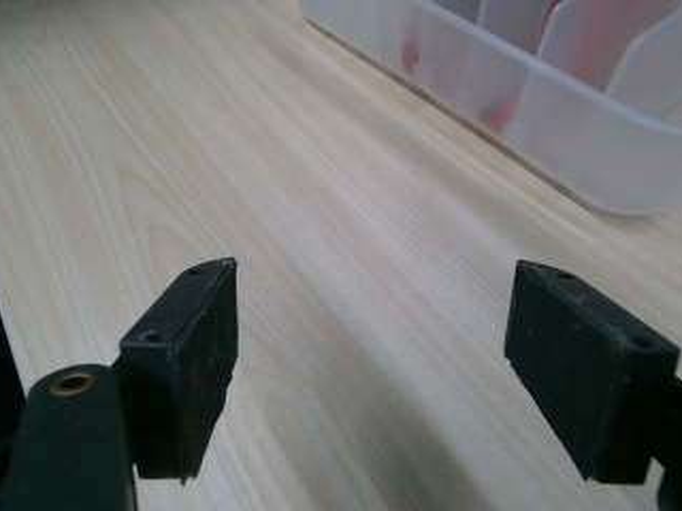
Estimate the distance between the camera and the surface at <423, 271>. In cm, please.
approximately 16.9 centimetres
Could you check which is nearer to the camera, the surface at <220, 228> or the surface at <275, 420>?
the surface at <275, 420>
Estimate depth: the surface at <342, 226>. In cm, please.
approximately 18.4 centimetres
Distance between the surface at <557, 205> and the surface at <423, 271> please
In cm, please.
approximately 5.8 centimetres
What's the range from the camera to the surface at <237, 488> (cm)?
approximately 13.8 centimetres
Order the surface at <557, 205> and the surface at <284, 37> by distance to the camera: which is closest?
the surface at <557, 205>
